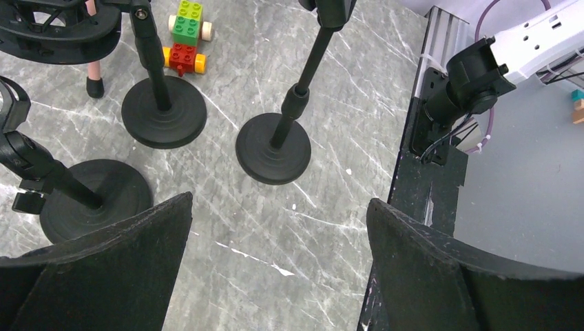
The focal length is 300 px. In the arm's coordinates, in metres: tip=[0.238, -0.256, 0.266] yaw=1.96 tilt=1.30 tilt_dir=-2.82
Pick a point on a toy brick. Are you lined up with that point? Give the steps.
Toy brick: at (187, 27)
Where the gripper would land if lowered vertically: (239, 258)
Gap right in the image ≈ -0.103 m
Gap up in the image ≈ 0.305 m
Image right, in the arm's axes = (cos(yaw), sin(yaw)) = (cos(1.96), sin(1.96)) = (-0.379, 0.925)
Image up, in the arm's axes = (-sin(yaw), cos(yaw)) = (-0.925, -0.379)
Move = gap right * image right + gap up * image up = -0.103 * (-0.379, 0.925) + 0.305 * (-0.925, -0.379) = (-0.243, -0.211) m
Goal = tip + move = (0.238, -0.256) + (-0.243, -0.211) = (-0.005, -0.467) m
Length of the move = sqrt((-0.243)^2 + (-0.211)^2) = 0.322 m
Lined up (within 0.02 m)? 0.322 >= 0.02, so no
